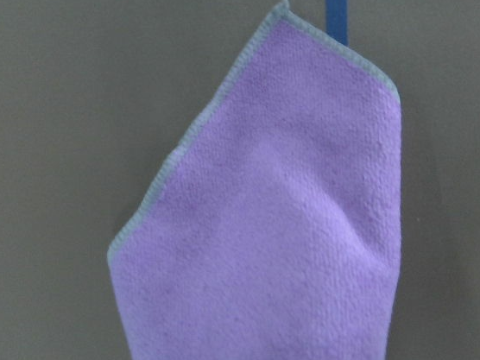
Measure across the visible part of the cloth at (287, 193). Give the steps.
Real size ≈ 12.1 cm
Opposite edges: (146, 193), (399, 193)
Apparent size = 399 − 146 = 253 px
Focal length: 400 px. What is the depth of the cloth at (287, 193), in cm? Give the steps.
Depth = focal length × real size ÷ apparent size = 400 × 12.1 ÷ 253 = 19.1 cm
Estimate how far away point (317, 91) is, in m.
0.183
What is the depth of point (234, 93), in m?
0.194
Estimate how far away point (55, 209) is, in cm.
21.0
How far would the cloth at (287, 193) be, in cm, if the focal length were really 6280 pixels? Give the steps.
Depth = focal length × real size ÷ apparent size = 6280 × 12.1 ÷ 253 = 300.3 cm
